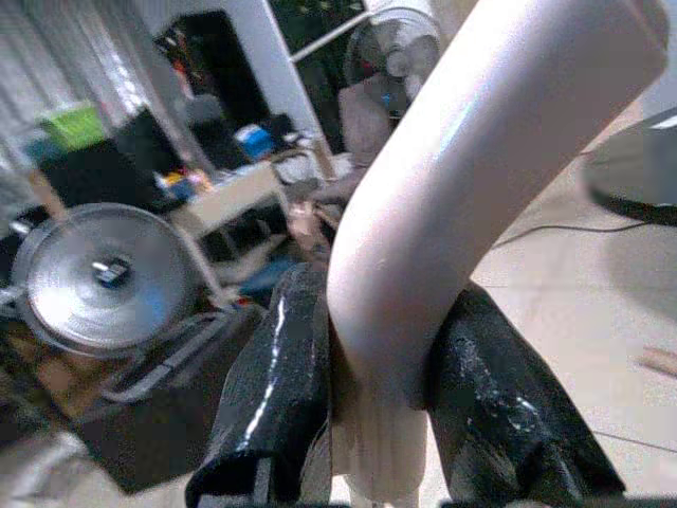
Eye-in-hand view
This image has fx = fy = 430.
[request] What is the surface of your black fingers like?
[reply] It is glossy, with bright streaks of reflected light.
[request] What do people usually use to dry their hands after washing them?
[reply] A towel
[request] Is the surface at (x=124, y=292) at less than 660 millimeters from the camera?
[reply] no
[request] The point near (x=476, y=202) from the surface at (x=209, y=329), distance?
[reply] 1263 millimeters
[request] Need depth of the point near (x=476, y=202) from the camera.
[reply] 61 millimeters
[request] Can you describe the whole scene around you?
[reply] You are in an indoor room with a pale tiled floor, seen at a tilt and partly blurred. A pale tube-like object rises between your black fingers, and behind it are a cluttered table, a fan and what looks like a seated person. A round, silvery lid-like object is on the left.
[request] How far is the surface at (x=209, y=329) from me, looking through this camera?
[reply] 1238 millimeters
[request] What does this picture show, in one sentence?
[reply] A pale, smooth, bent tube-like object stands between two black gripper fingers, with a blurry, cluttered room behind it.
